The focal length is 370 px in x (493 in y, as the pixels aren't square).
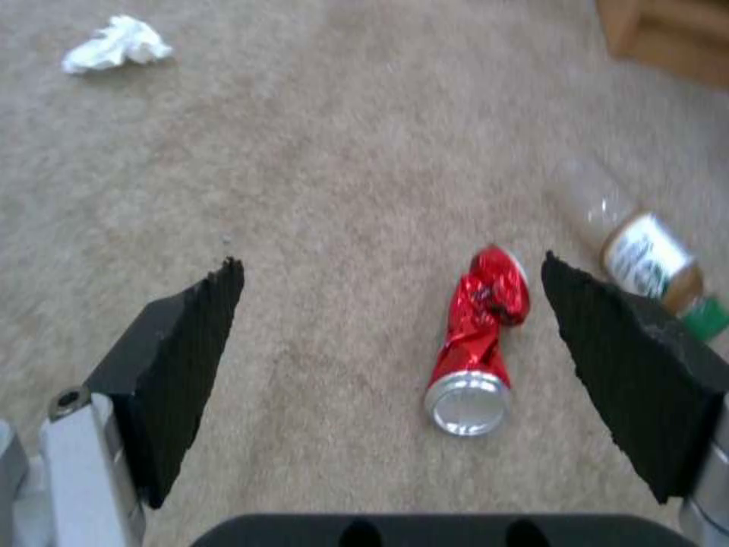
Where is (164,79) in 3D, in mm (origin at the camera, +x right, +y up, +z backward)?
(-245, 178, -448)

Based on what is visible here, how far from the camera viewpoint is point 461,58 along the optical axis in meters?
0.578

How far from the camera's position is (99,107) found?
1.330 ft

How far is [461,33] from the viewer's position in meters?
0.626

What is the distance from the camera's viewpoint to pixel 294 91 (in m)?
0.467

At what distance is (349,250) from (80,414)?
0.922ft

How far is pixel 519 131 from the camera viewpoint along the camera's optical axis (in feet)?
1.595

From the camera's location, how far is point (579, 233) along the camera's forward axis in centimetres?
38.2

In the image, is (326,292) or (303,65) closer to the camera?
(326,292)

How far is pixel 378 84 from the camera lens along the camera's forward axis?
50.2 cm

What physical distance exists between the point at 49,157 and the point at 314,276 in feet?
0.912

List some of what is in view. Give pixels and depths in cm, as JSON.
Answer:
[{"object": "crushed can", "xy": [474, 346], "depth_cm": 25.0}, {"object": "carpet", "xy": [319, 175], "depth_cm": 39.0}]

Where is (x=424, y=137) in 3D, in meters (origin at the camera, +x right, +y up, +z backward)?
(0.072, 0.125, -0.451)

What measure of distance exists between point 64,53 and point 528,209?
1.870ft

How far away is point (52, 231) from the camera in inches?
12.30

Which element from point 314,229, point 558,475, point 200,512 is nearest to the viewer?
point 200,512

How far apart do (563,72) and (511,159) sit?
0.811 feet

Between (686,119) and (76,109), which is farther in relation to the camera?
(686,119)
